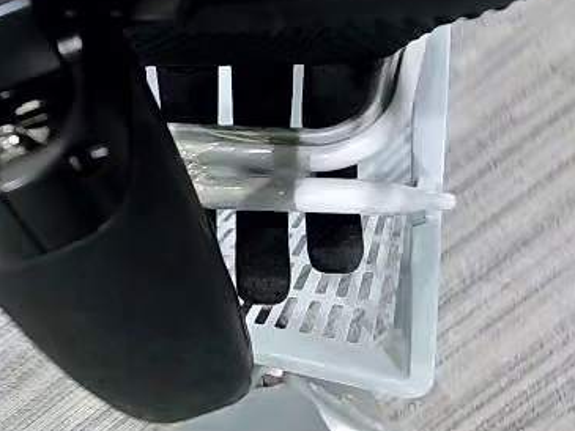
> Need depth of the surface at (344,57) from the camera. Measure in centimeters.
Depth: 8.6 cm.
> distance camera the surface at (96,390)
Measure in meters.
Roughly 0.066 m from the viewpoint.
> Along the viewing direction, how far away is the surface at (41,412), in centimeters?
About 58.7 cm.
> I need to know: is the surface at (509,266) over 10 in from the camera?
Yes
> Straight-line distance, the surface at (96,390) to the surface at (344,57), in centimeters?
Approximately 6.8 cm.
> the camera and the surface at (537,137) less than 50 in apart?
Yes
